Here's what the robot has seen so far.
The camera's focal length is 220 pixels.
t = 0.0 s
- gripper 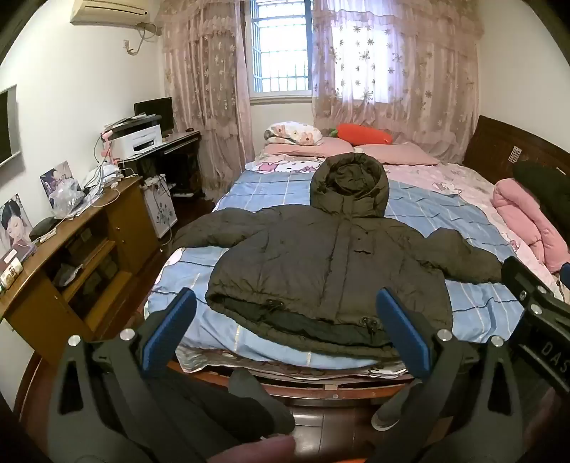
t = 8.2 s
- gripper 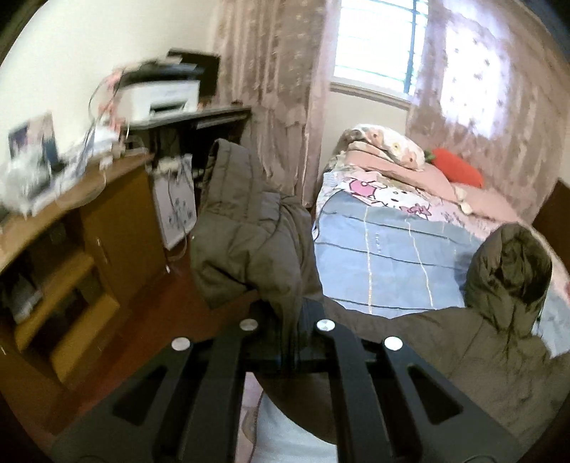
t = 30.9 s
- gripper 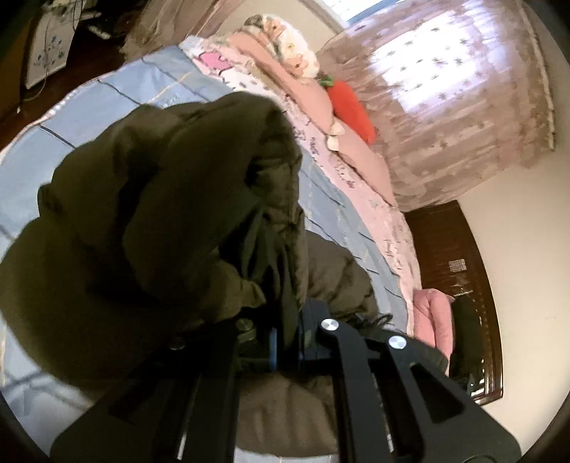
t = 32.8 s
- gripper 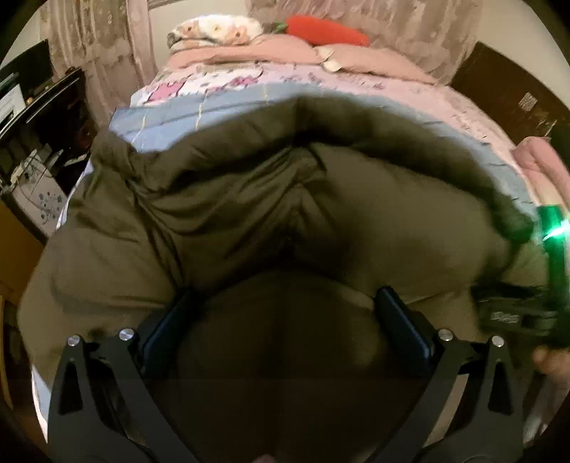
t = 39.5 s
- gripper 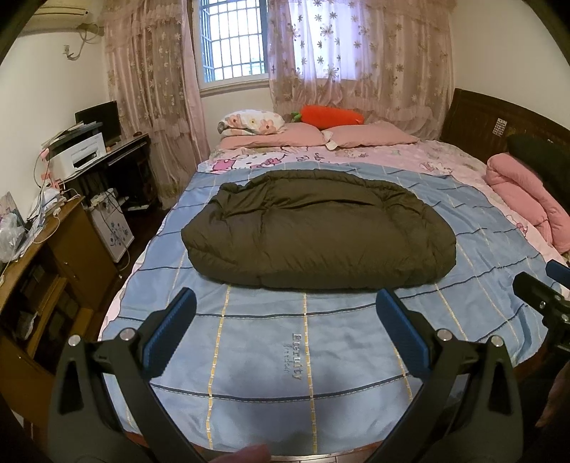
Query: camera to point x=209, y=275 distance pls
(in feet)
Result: 1.5 feet
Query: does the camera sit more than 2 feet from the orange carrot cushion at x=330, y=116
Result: Yes
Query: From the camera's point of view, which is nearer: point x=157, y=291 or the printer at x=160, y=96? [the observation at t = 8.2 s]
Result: The printer at x=160, y=96
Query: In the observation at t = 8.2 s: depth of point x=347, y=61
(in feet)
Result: 3.9 feet
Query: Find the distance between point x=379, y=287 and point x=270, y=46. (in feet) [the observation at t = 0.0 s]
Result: 7.0 feet
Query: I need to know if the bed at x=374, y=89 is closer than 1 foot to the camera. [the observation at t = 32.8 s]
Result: No
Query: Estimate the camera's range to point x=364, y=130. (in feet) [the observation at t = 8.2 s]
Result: 3.4 feet
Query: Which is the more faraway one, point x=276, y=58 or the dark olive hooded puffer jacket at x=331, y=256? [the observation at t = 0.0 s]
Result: Point x=276, y=58
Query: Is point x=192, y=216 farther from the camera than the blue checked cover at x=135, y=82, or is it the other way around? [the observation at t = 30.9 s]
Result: The blue checked cover at x=135, y=82
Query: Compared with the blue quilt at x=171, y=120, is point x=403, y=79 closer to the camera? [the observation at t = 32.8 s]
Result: No
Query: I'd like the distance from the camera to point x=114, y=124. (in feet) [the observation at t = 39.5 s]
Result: 4.4 feet
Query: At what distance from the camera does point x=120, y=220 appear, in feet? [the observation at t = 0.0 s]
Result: 3.4 feet
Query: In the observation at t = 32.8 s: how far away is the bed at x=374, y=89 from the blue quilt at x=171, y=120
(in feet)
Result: 2.2 feet
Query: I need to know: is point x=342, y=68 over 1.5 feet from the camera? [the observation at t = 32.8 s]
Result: Yes
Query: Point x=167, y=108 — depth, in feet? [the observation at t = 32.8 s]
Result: 1.5 feet
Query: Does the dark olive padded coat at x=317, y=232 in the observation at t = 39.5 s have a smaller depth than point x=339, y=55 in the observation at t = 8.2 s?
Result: Yes
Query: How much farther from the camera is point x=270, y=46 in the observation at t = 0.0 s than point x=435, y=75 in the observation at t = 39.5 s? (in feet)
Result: 0.9 feet
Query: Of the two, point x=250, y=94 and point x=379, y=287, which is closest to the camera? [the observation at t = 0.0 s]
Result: Point x=379, y=287
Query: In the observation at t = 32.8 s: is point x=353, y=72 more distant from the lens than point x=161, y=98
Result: Yes
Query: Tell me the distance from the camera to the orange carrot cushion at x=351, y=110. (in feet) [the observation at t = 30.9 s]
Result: 3.7 feet
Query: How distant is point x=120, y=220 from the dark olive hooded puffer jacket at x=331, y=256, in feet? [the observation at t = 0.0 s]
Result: 3.9 feet
